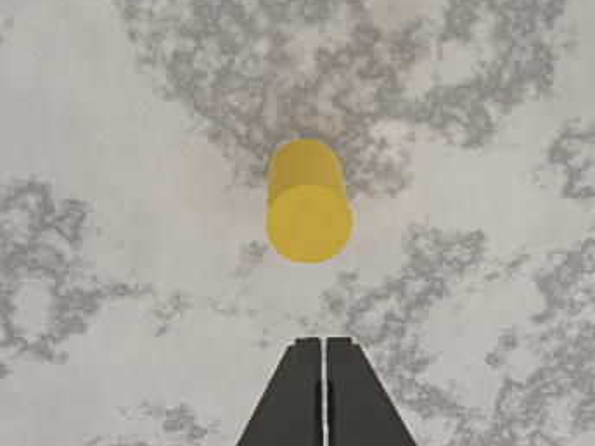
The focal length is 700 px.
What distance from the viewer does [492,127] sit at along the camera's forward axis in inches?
11.18

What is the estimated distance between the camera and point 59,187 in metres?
0.291

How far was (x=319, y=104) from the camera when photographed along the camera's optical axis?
0.279 metres

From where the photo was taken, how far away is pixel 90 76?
0.273 m

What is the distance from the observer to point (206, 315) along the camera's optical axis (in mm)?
318

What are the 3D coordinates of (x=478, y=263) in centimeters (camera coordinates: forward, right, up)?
(31.0, 8.1, -1.8)

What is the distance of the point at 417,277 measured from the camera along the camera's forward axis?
12.28 inches

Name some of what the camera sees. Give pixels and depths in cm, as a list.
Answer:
- cylinder (307, 203): 23.9 cm

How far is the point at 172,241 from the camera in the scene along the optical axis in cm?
30.2

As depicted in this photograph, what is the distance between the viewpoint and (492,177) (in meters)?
0.293
